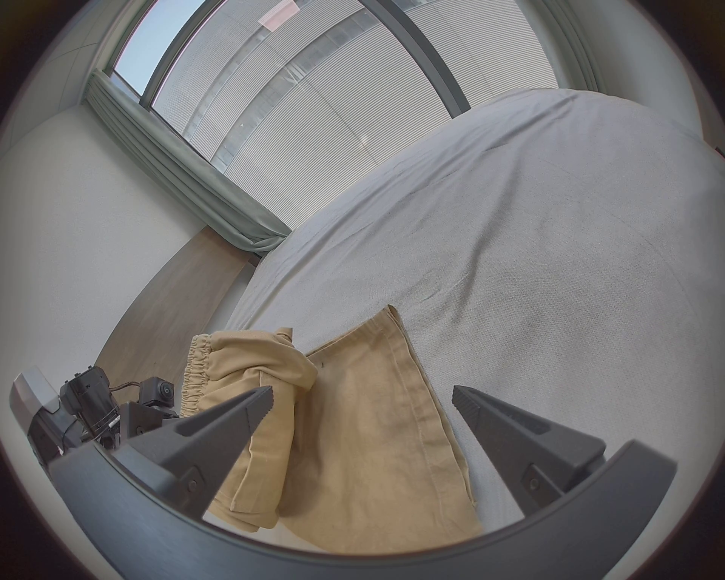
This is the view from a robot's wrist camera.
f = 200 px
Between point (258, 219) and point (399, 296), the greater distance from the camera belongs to point (258, 219).
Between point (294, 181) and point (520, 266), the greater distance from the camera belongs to point (294, 181).
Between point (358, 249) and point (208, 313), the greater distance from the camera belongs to point (208, 313).
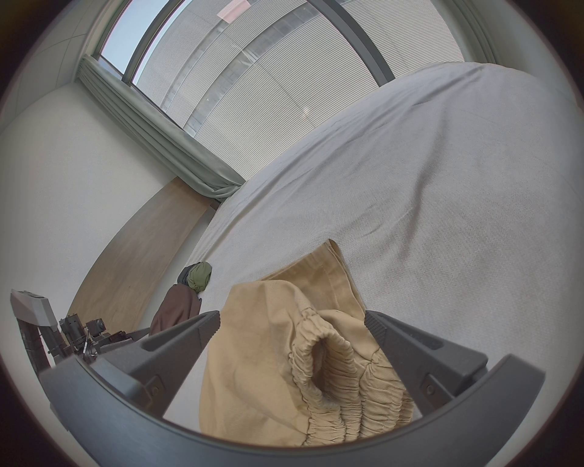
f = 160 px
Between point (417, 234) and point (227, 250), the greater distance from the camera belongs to point (227, 250).
